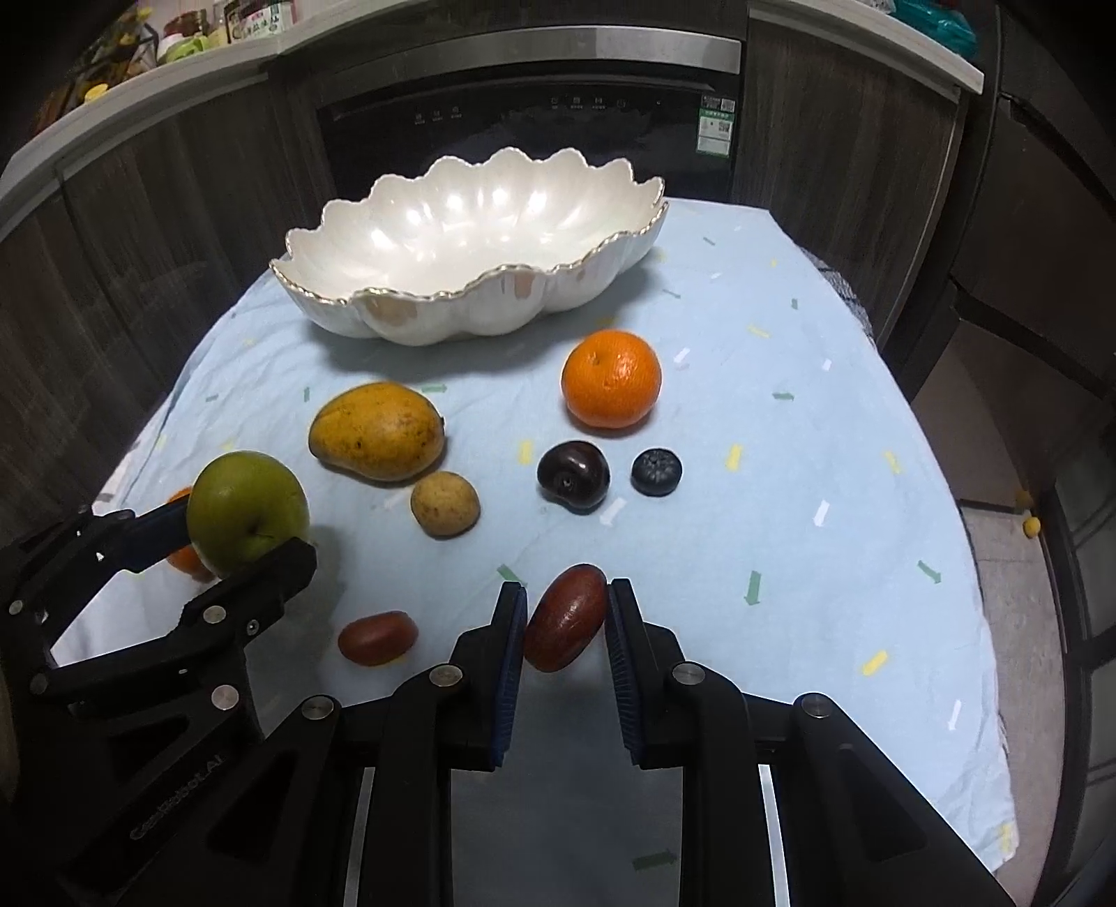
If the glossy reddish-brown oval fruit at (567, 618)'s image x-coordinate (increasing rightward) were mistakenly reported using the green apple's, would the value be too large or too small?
Too small
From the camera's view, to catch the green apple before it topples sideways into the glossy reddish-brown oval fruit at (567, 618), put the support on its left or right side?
Right
